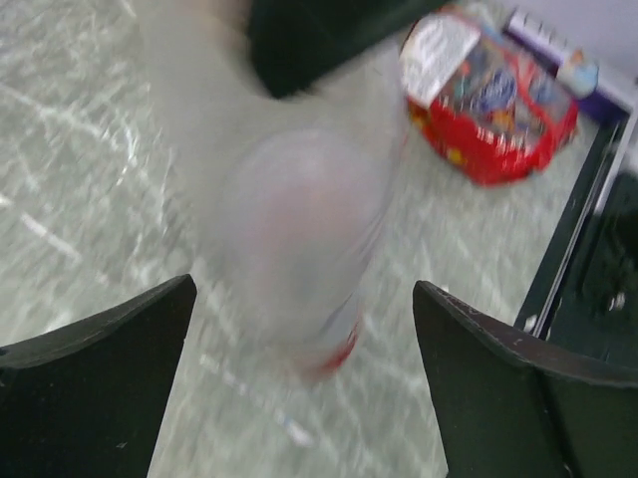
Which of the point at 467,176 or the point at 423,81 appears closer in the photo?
the point at 423,81

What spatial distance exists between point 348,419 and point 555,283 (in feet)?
0.85

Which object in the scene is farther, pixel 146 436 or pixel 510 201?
pixel 510 201

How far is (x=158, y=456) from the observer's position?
0.878 ft

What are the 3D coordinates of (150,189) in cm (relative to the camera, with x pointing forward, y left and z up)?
(33.3, 14.4, 4.4)

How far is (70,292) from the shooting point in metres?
0.29

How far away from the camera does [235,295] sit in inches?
12.54

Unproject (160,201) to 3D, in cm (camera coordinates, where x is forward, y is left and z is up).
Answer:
(33.2, 13.4, 3.4)

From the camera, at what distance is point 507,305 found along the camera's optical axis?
0.37 m

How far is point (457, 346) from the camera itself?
0.11 meters

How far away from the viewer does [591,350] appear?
1.228 feet

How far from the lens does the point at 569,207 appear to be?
43.9 centimetres

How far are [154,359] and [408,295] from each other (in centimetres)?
27.0

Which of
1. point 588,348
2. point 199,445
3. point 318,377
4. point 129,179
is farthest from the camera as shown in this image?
point 588,348

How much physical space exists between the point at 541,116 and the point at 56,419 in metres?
0.47

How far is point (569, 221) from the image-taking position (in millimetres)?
432

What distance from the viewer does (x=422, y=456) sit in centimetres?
30.7

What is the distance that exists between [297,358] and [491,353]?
241mm

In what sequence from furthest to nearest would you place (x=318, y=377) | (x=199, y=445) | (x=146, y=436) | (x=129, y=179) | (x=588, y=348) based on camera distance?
(x=588, y=348)
(x=129, y=179)
(x=318, y=377)
(x=199, y=445)
(x=146, y=436)

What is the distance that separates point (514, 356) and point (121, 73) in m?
0.41

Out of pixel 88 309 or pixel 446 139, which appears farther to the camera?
pixel 446 139

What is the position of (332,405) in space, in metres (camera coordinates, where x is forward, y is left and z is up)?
(0.305, -0.012, -0.129)
